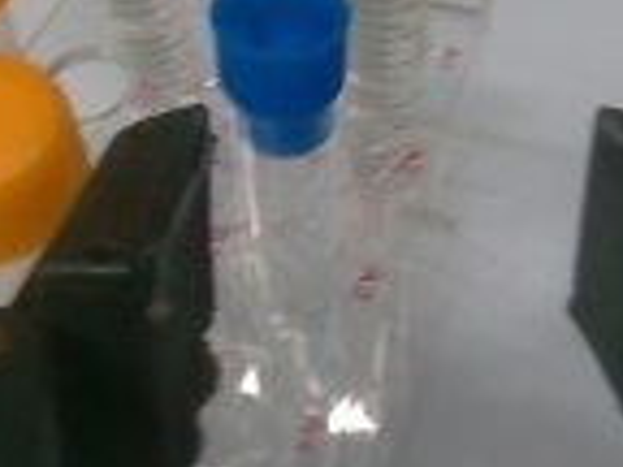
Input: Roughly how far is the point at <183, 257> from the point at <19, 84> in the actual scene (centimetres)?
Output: about 2.9 centimetres
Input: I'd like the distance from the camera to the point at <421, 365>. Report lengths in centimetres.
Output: about 20.9 centimetres
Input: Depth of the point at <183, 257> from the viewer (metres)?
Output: about 0.080 metres
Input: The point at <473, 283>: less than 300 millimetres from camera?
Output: yes
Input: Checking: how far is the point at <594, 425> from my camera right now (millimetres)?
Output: about 201 millimetres
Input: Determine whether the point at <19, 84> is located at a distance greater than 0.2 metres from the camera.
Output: no
